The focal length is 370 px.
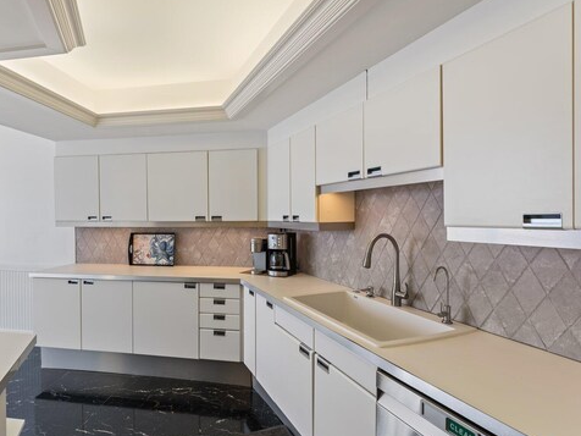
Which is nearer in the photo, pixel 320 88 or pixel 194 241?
pixel 320 88

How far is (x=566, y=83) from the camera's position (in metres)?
1.13

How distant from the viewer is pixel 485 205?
54.3 inches

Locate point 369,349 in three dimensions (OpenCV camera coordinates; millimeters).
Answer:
(306, 518, 1450)

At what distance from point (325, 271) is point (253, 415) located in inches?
47.5

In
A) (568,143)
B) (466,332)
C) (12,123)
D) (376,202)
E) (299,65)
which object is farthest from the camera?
(12,123)

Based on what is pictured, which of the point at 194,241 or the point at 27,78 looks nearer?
the point at 27,78

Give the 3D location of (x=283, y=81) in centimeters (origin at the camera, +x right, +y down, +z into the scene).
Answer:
(-5, -83, 225)

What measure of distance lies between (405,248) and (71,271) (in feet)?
9.84

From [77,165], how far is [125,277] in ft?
4.51

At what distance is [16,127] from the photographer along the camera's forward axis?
3.18 m

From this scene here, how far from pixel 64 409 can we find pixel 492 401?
2907 mm

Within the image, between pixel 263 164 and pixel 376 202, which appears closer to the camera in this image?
pixel 376 202

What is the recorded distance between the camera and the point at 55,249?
3.99m

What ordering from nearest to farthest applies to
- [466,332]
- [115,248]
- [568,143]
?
[568,143] → [466,332] → [115,248]

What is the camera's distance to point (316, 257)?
3179 millimetres

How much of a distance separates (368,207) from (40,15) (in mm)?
2039

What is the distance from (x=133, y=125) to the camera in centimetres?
318

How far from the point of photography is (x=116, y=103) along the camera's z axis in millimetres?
3308

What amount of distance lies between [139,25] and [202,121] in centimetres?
96

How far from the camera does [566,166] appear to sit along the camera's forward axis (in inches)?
44.5

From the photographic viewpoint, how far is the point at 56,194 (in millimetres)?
3657

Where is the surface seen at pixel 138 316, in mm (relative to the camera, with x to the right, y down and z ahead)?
(-1359, 882, 3172)
